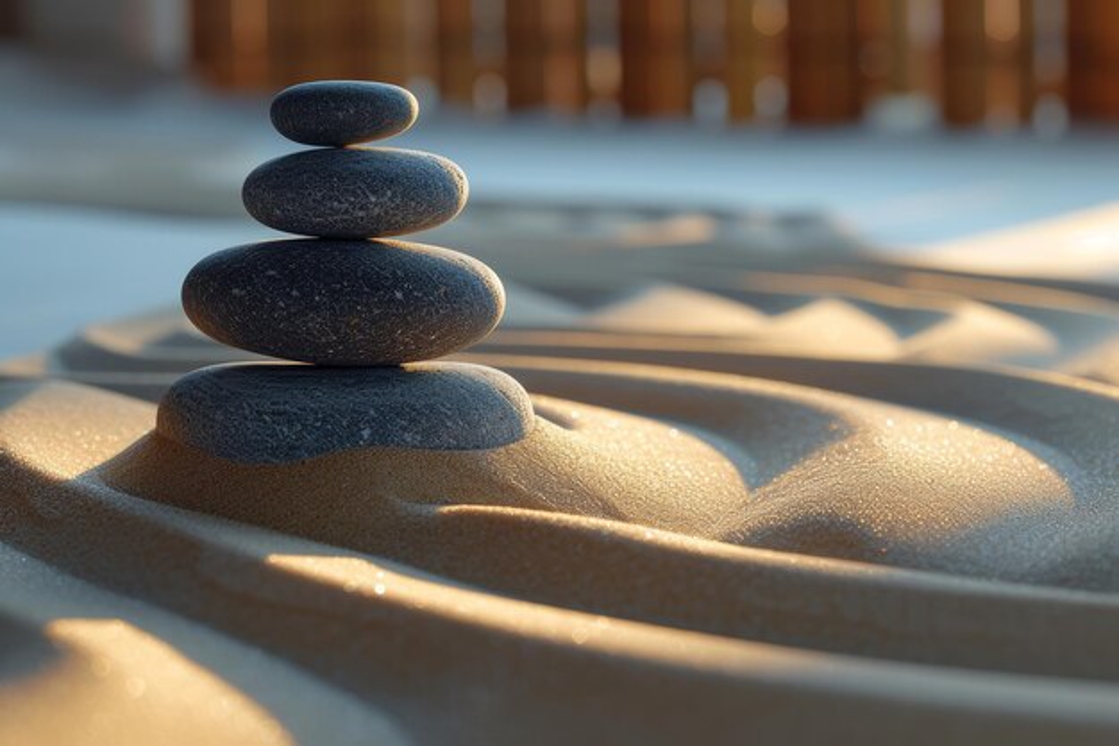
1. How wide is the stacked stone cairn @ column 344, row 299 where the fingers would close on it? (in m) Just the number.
0.100
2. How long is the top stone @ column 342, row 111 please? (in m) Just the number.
0.041
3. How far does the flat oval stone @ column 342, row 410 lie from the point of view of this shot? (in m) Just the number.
0.638
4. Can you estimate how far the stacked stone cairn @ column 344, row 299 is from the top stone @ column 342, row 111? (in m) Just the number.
0.054
